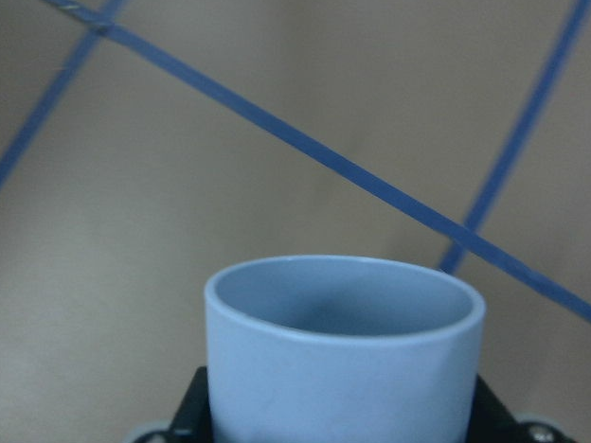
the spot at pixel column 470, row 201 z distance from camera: 25.0 cm
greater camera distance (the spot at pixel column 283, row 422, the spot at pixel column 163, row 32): the spot at pixel column 163, row 32
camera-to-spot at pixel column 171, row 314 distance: 24.5 cm
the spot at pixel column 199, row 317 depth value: 24.5 cm
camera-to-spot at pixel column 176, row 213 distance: 25.1 cm
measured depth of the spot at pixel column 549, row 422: 23.7 cm
